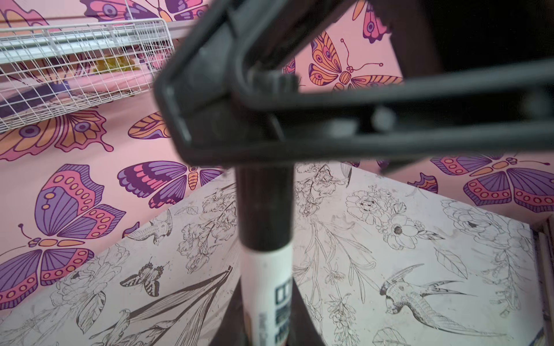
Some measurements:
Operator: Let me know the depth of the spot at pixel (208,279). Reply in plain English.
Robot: Close to 387 millimetres.
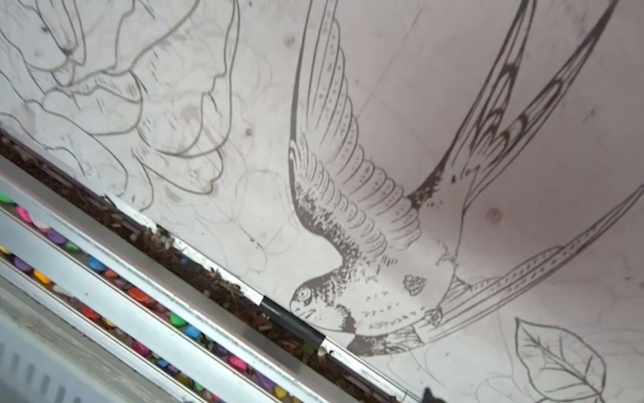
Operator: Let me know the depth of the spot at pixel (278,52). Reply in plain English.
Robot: Close to 132 millimetres.
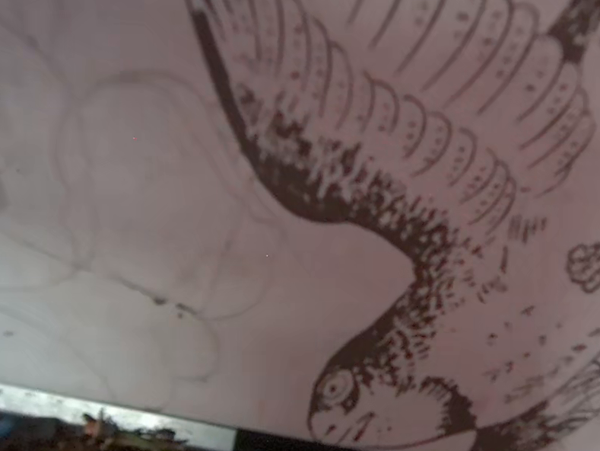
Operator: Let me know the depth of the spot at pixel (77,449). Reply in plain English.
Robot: Close to 110 millimetres.
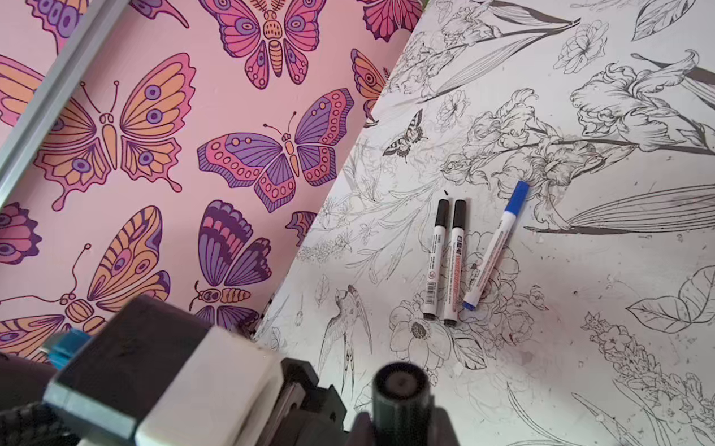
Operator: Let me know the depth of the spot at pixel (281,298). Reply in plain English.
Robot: Close to 673 millimetres.
